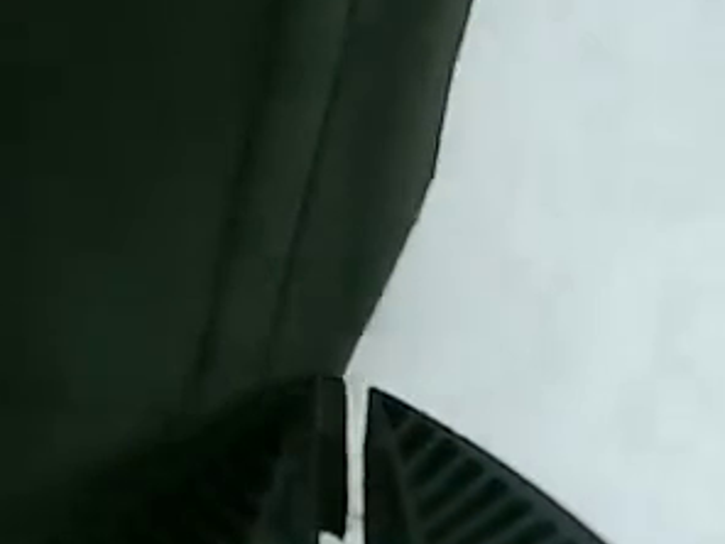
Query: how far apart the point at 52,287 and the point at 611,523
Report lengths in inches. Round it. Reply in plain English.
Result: Close to 3 inches.
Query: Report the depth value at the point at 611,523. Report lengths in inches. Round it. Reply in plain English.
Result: I'd say 6 inches.
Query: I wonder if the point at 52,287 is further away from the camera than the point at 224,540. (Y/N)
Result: Y
